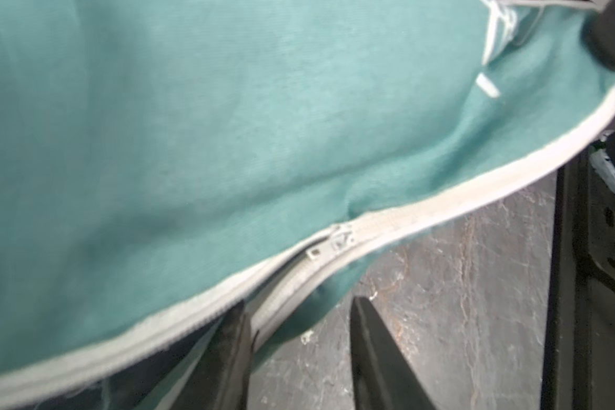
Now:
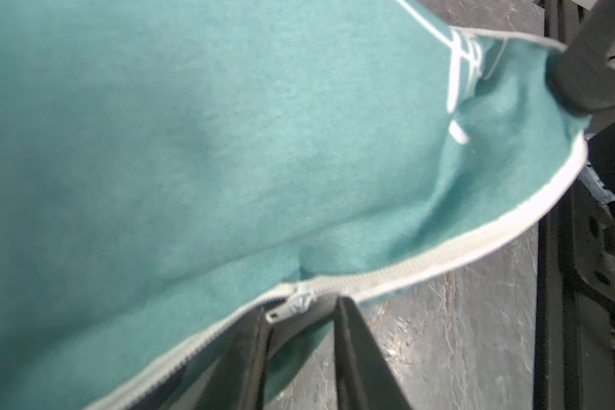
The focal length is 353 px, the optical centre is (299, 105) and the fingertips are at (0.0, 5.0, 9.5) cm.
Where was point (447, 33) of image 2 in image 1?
out of view
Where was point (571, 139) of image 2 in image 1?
[605, 90]
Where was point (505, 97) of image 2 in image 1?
[535, 55]
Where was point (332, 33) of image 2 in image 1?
out of view
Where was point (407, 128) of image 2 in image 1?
[449, 75]
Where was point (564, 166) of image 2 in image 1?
[595, 112]
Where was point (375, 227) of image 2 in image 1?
[417, 162]
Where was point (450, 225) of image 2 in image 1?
[483, 160]
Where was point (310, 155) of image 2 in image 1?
[368, 86]
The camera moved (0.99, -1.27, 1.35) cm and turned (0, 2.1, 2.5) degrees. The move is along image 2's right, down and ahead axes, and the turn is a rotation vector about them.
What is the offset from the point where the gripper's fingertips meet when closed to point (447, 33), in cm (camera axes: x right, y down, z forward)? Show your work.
In image 1: out of view, so can't triangulate
Estimated depth ≈ 9.4 cm
Right of the camera = (x − centre x) × depth / focal length = (447 − 299) × 9.4 / 353 = 3.9 cm
Down from the camera = (y − centre y) × depth / focal length = (33 − 105) × 9.4 / 353 = -1.9 cm
Offset = (right, down, depth) − fingertips = (3.9, -1.9, 9.4) − (0.0, 5.0, 9.5) = (3.9, -6.9, -0.1) cm
Between the fingers? no
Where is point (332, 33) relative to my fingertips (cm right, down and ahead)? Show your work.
In image 1: out of view, so can't triangulate
Estimated depth ≈ 8.0 cm
Right of the camera = (x − centre x) × depth / focal length = (332 − 299) × 8.0 / 353 = 0.7 cm
Down from the camera = (y − centre y) × depth / focal length = (33 − 105) × 8.0 / 353 = -1.6 cm
Offset = (right, down, depth) − fingertips = (0.7, -1.6, 8.0) − (0.0, 5.0, 9.5) = (0.7, -6.6, -1.5) cm
Between the fingers? no
